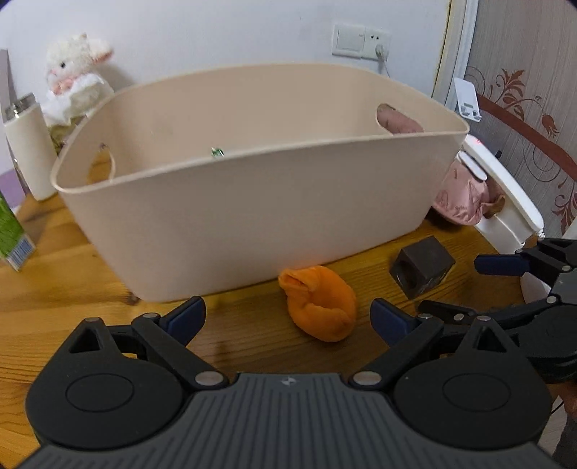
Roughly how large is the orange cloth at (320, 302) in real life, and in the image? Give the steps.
Real size ≈ 5.6 cm
Endpoints: (309, 266), (334, 342)
Size in pixels = √((334 − 309)² + (342 − 266)²) = 80 px
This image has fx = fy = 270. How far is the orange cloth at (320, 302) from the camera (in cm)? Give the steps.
Depth = focal length × real size / size in pixels = 270 × 5.6 / 80 = 18.9 cm
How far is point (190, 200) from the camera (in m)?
0.115
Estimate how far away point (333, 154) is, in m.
0.124
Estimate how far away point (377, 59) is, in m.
0.592
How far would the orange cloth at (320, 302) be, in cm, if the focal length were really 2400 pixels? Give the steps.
Depth = focal length × real size / size in pixels = 2400 × 5.6 / 80 = 168.0 cm
